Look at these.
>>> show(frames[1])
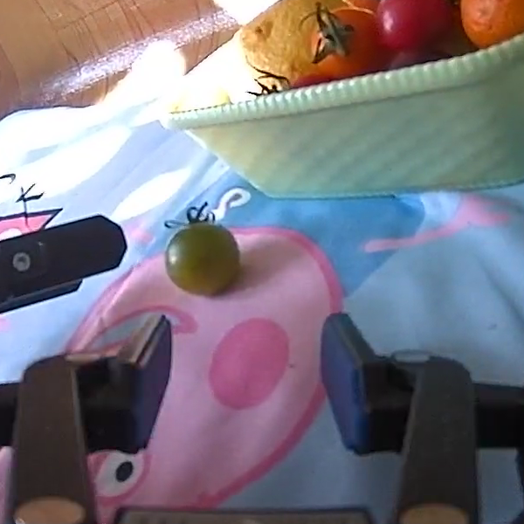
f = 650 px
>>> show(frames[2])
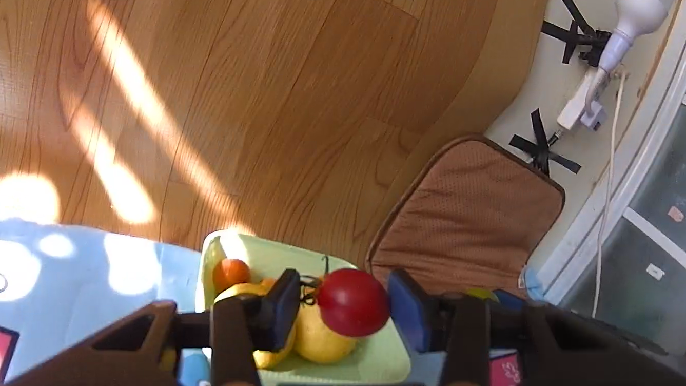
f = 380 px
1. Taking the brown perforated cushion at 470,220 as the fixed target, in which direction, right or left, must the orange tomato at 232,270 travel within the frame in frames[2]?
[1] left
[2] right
[2]
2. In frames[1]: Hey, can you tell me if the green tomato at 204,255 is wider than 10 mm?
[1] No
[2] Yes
[2]
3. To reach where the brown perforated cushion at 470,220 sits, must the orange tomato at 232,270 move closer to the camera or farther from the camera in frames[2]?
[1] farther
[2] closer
[1]
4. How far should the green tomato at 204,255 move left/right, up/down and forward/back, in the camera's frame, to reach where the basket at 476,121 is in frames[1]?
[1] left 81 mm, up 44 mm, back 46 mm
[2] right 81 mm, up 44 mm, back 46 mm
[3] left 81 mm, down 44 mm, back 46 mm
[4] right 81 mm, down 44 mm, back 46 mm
[2]
